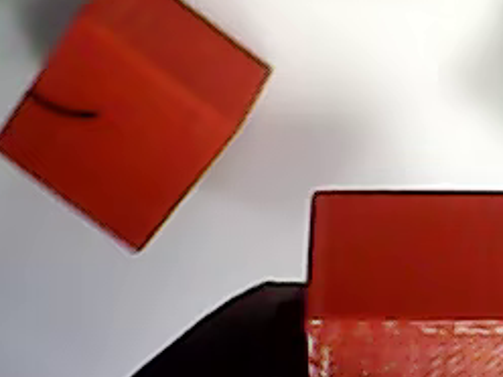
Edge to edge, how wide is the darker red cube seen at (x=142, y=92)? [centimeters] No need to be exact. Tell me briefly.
The darker red cube seen at (x=142, y=92) measures 2 cm across.
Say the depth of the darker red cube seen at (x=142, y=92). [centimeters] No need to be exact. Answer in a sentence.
The estimated depth of the darker red cube seen at (x=142, y=92) from the camera is 12 cm.
